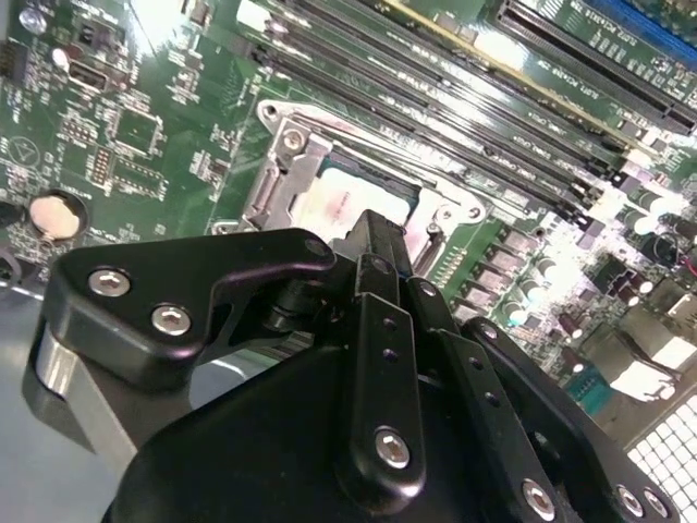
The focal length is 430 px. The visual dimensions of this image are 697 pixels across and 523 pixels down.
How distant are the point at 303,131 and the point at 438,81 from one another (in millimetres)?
54

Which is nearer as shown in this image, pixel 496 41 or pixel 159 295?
pixel 159 295

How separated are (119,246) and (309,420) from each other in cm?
4.6

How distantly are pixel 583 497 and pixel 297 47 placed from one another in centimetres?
15.5

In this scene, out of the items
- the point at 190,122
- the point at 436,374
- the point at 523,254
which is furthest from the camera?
the point at 523,254

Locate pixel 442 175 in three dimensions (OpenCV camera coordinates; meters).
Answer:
(0.040, -0.035, 0.179)

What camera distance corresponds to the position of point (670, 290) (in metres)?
0.20

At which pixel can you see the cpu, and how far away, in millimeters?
(345, 202), 177 millimeters

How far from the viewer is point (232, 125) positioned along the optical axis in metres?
0.17

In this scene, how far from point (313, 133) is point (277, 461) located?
131mm

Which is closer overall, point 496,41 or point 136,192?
point 496,41

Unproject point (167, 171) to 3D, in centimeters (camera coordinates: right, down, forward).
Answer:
(-7.5, -3.7, 17.9)

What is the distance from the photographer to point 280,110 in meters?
0.17

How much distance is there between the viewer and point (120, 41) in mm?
157

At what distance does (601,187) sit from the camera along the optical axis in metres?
0.17

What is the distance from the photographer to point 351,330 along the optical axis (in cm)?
9.1

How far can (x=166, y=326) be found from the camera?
0.223 ft

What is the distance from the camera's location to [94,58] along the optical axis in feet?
0.51
